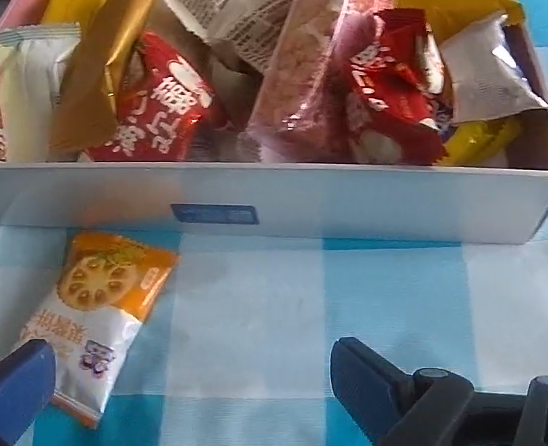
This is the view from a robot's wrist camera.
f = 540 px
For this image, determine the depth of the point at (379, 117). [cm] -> 17.0
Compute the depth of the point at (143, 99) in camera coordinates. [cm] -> 18.4
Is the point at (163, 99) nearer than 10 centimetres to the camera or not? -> no
